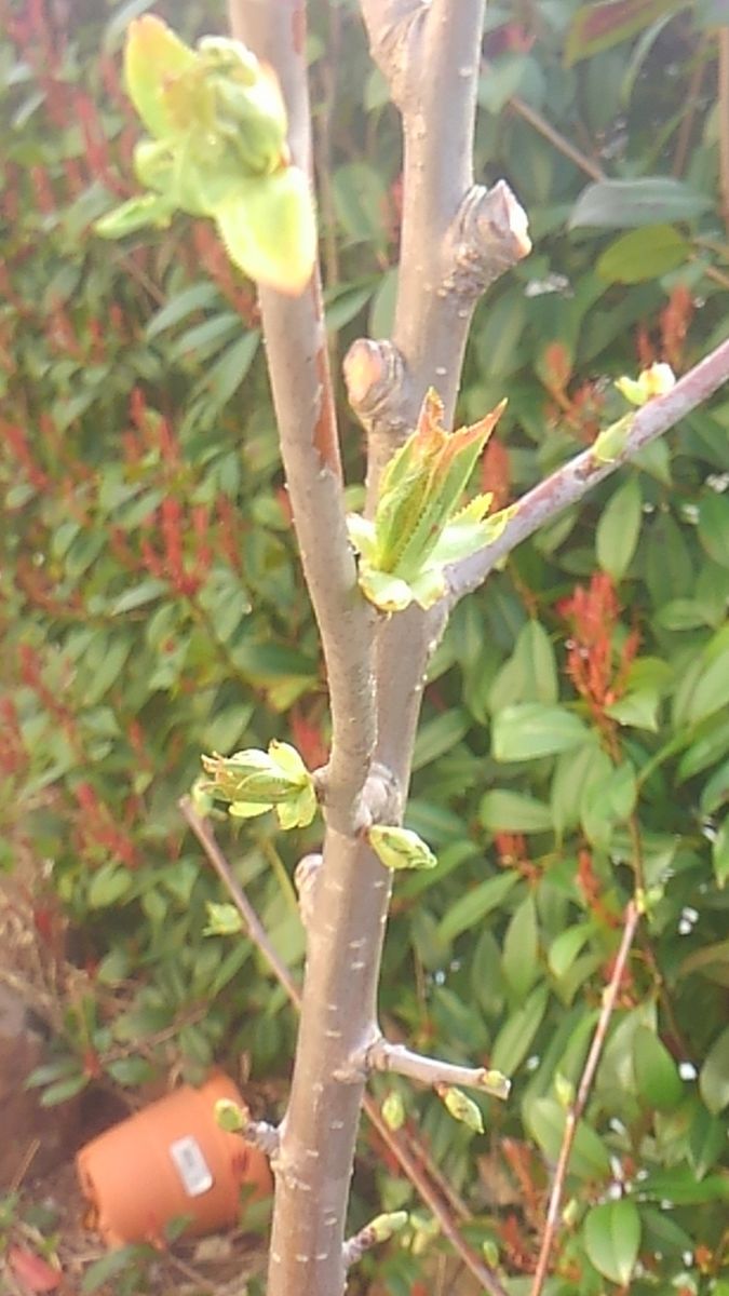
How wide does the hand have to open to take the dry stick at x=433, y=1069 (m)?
0.008 meters
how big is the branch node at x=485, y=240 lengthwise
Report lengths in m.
0.030 meters
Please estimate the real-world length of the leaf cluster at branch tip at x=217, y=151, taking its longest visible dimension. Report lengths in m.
0.056 meters
